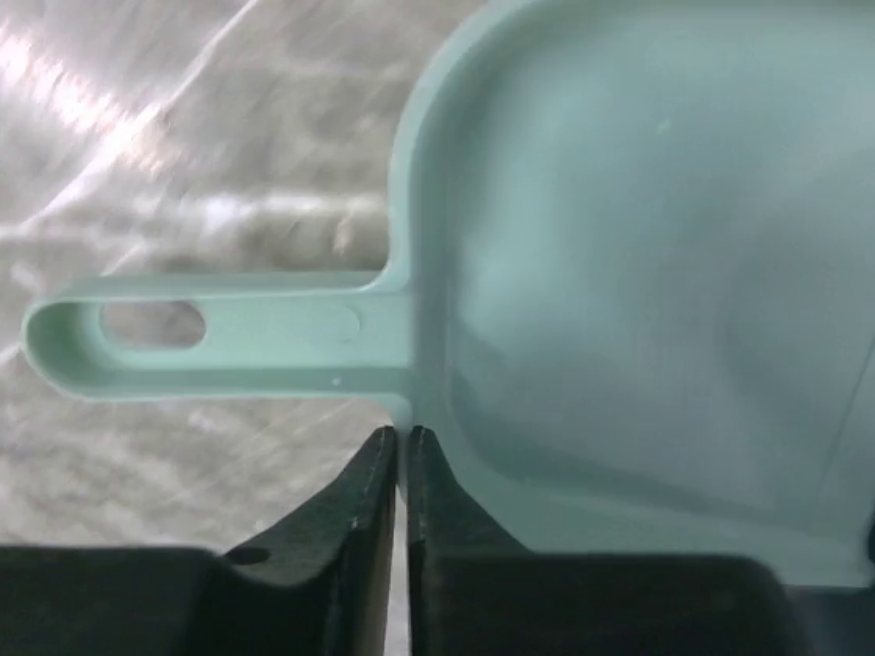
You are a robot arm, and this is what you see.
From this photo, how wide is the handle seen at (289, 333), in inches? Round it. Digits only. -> 1
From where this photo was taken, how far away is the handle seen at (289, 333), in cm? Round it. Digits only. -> 15
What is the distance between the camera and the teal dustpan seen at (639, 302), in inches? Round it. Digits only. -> 6
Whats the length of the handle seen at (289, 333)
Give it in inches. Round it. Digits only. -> 4
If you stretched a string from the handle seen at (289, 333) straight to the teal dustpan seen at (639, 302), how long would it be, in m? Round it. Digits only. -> 0.09
